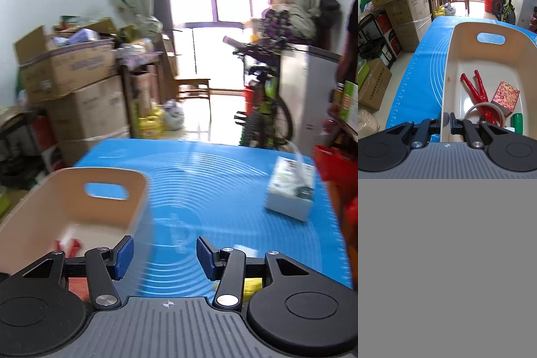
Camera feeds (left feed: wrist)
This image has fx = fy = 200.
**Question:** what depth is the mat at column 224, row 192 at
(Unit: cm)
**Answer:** 42 cm.

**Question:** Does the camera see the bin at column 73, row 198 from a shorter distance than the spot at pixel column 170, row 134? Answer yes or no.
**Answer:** yes

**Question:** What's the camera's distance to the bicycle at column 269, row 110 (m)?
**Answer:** It's 0.88 m away.

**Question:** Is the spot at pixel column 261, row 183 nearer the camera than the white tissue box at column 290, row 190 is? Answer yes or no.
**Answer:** no

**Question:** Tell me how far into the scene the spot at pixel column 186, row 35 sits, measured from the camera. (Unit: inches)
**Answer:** Close to 96 in.

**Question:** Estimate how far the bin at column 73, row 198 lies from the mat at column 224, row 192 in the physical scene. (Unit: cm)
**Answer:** Estimated: 30 cm.

